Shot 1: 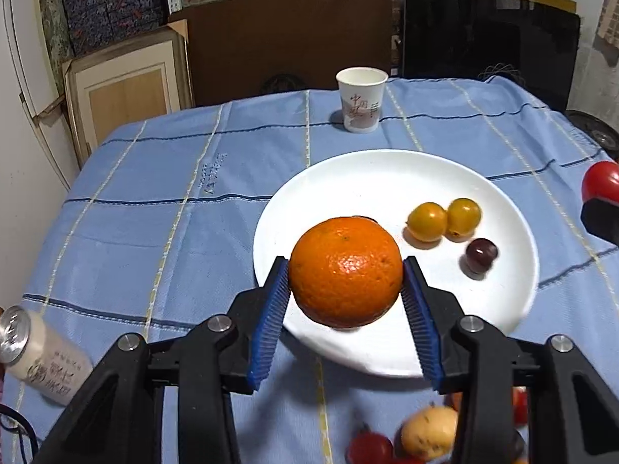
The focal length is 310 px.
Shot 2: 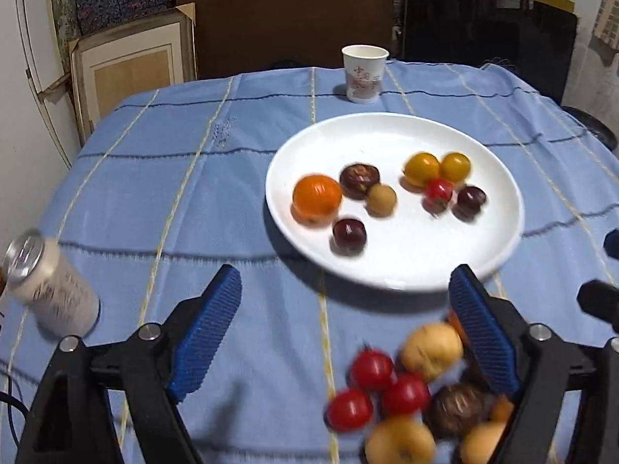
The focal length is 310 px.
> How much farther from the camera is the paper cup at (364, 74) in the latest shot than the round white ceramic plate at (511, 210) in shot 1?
6.7 inches
